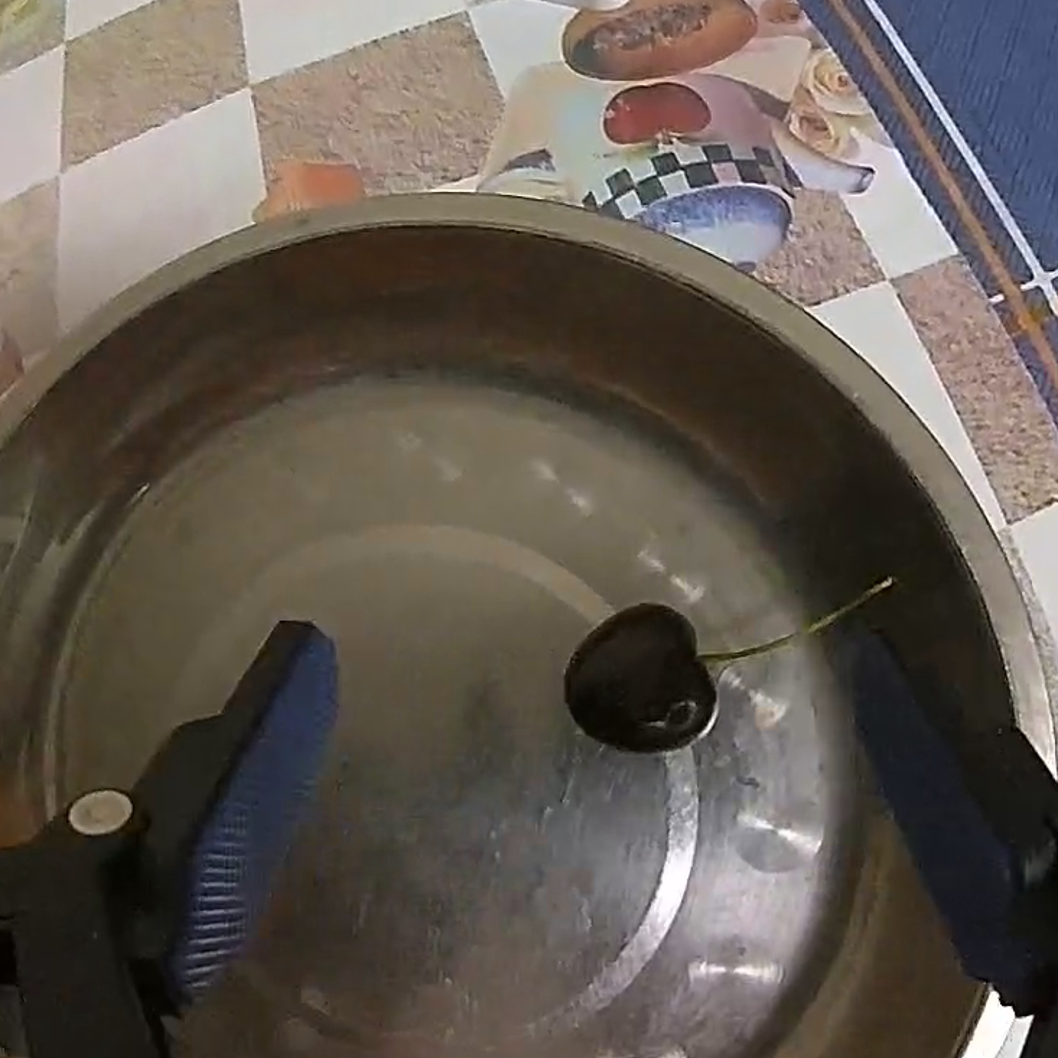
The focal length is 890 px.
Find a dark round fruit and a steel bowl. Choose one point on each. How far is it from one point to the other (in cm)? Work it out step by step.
Dark round fruit: at (637, 687), depth ≈ 15.1 cm
Steel bowl: at (565, 1013), depth ≈ 14.8 cm
Gap across the image ≈ 7.3 cm
Depth gap = 15.1 − 14.8 = 0.3 cm
Distance = √(gap across the image² + depth gap²) = √(7.3² + 0.3²) = 7.3 cm
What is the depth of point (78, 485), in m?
0.179
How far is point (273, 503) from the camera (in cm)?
18.8
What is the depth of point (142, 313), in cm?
17.2
